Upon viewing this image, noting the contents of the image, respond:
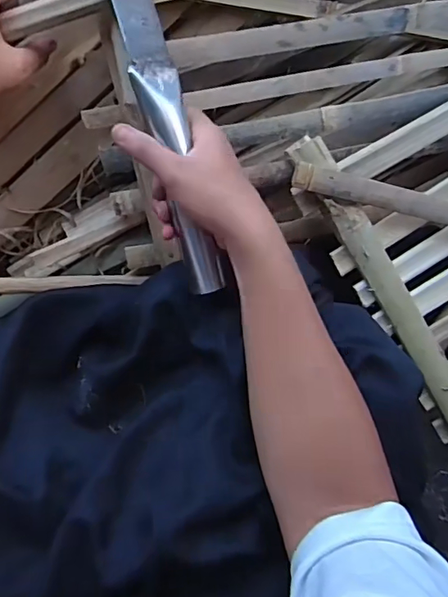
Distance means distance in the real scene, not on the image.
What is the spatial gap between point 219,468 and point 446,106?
371mm

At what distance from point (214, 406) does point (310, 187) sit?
0.666ft

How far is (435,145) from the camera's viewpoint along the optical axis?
461mm

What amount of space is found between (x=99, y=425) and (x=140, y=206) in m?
0.202

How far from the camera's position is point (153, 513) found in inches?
15.34

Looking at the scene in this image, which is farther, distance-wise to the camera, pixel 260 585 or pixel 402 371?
pixel 402 371

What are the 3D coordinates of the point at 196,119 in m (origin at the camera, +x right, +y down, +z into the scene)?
(-0.022, -0.143, 0.393)

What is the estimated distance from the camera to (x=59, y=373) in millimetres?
475

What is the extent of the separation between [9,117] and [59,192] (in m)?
0.077

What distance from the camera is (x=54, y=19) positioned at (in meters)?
0.370

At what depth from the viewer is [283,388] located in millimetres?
362

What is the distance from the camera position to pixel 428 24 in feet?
1.371

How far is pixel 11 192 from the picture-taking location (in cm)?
48.0

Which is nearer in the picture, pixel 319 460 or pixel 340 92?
pixel 319 460

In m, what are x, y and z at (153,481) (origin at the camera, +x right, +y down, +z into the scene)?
(-0.054, 0.144, 0.413)

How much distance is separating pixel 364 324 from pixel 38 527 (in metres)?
0.306

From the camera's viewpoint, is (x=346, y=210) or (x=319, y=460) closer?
(x=319, y=460)

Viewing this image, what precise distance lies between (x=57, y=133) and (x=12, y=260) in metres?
0.133

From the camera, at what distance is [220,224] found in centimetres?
36.4

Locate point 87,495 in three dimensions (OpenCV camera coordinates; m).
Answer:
(-0.108, 0.157, 0.425)

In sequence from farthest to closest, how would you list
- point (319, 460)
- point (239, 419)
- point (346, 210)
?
point (346, 210) > point (239, 419) > point (319, 460)

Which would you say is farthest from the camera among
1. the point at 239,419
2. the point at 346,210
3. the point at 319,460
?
the point at 346,210

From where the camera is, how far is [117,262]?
1.607 ft
